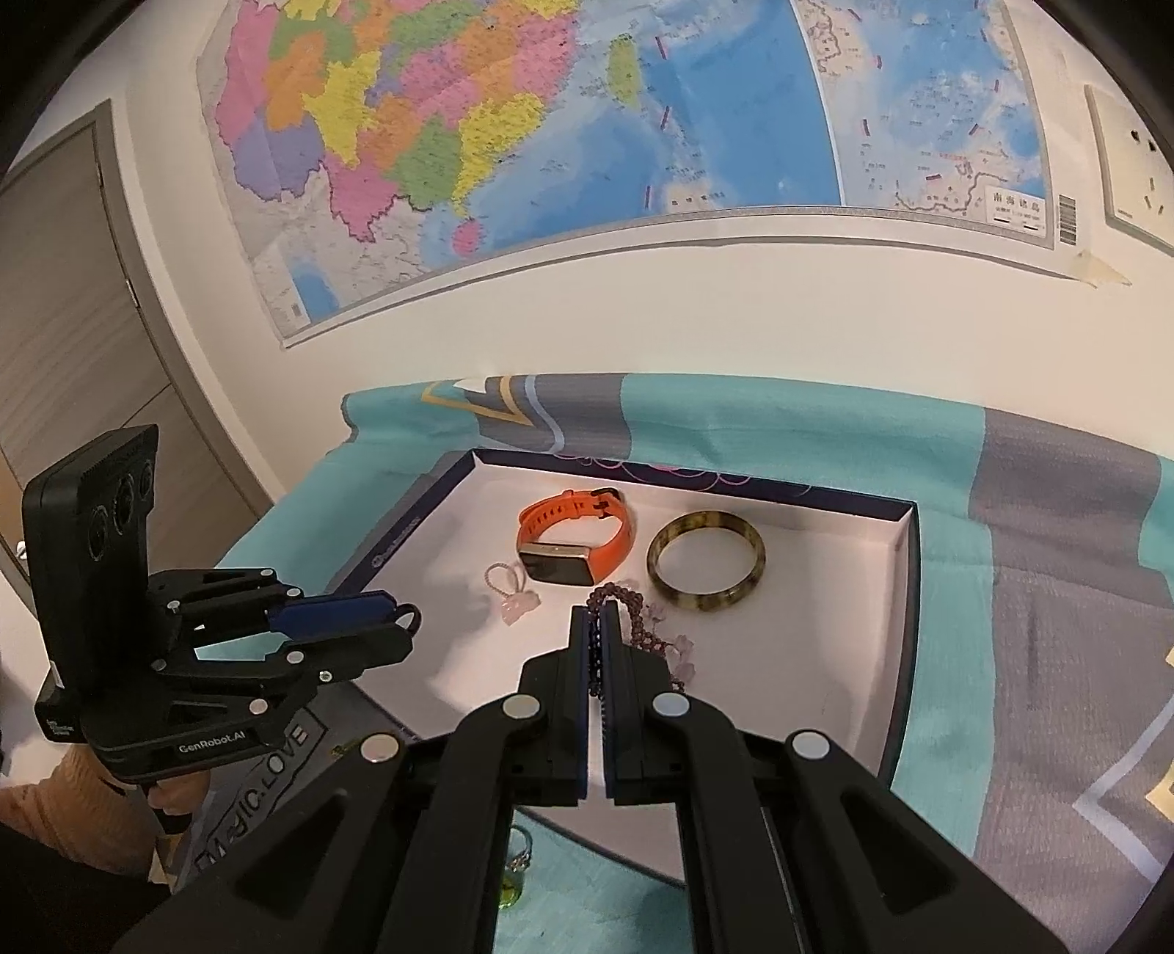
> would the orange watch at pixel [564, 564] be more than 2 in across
Yes.
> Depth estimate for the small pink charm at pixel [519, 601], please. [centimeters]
24.4 cm.
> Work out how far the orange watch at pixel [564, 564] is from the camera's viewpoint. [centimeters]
23.4 cm.
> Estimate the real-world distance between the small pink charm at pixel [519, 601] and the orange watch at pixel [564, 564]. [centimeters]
3.5 cm.
